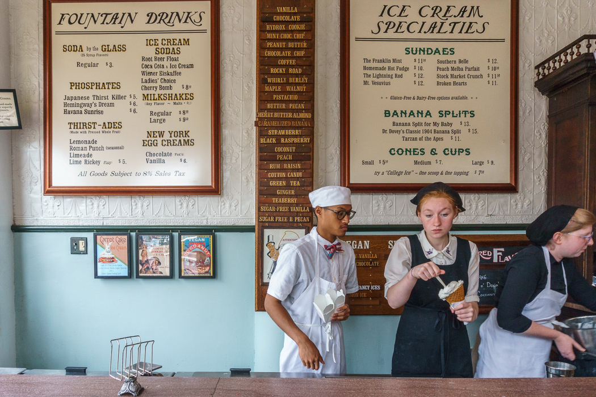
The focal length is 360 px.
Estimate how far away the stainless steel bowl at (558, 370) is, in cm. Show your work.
Opposite edges: (545, 369), (575, 368)
Actual span: about 10.9 cm
Span in pixels = sqrt((575 - 545)^2 + (369 - 368)^2) = 30 px
Depth = focal length * actual span / span in pixels = 360 * 10.9 / 30 = 130.8 cm
